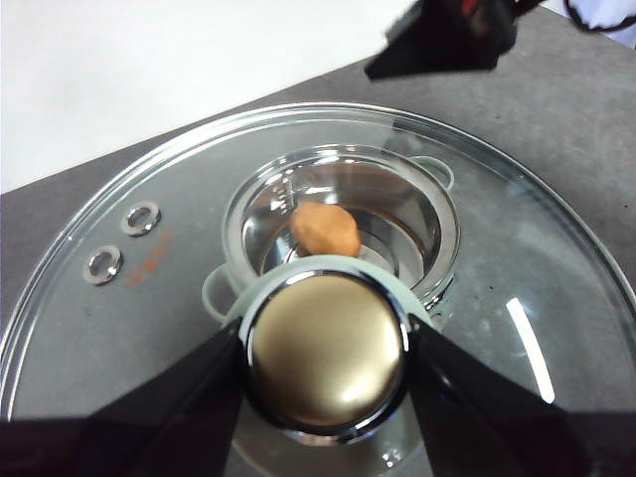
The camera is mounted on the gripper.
Report the depth value at the potato at (325, 230).
a: 463 mm b: 2361 mm c: 797 mm d: 1372 mm
a
Give an estimate of the distance between the surface at (602, 166) and the pot at (437, 215).
a: 1622 mm b: 377 mm c: 782 mm
b
Is the separation between the pot at (437, 215) and the camera under 1000 mm?
a: No b: Yes
b
